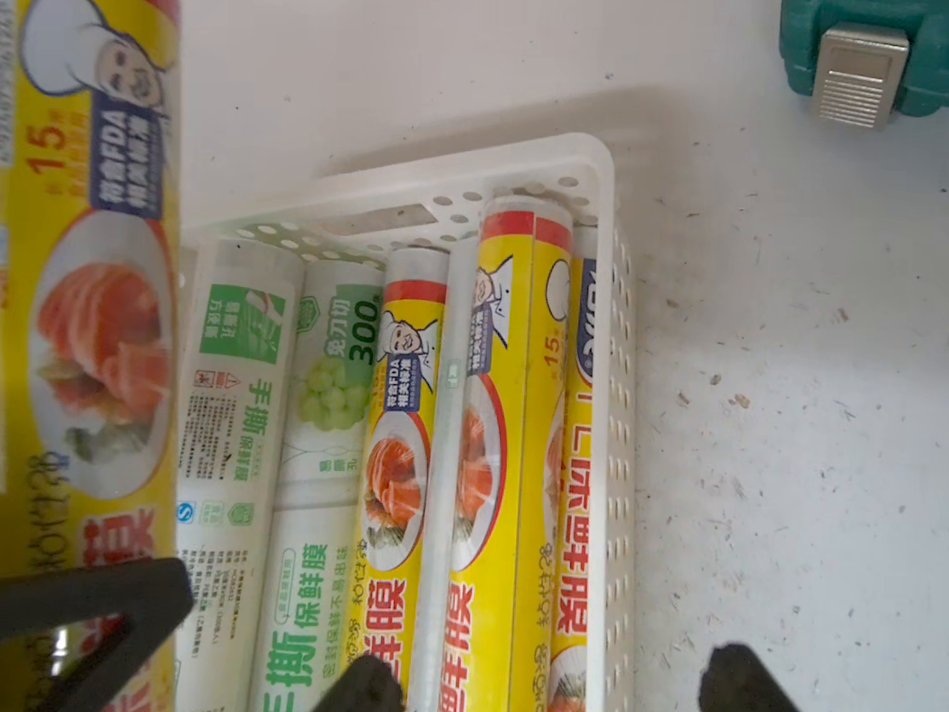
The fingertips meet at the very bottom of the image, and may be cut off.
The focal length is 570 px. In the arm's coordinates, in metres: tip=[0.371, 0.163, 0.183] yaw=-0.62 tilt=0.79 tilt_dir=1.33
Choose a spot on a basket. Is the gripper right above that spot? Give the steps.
Basket: at (404, 205)
Going straight down, the gripper lands at: (676, 592)
Offset right in the image ≈ -0.103 m
Offset up in the image ≈ 0.154 m
Image right, in the arm's axes = (cos(yaw), sin(yaw)) = (cos(-0.62), sin(-0.62)) = (0.814, -0.581)
Image up, in the arm's axes = (-sin(yaw), cos(yaw)) = (0.581, 0.814)
Move = offset right · image right + offset up · image up = -0.103 · (0.814, -0.581) + 0.154 · (0.581, 0.814) = (0.006, 0.185) m
Goal = tip + move = (0.371, 0.163) + (0.006, 0.185) = (0.377, 0.348) m
Length of the move = √(0.006² + 0.185²) = 0.185 m
Lined up (within 0.02 m)? 0.185 ≥ 0.02, so no
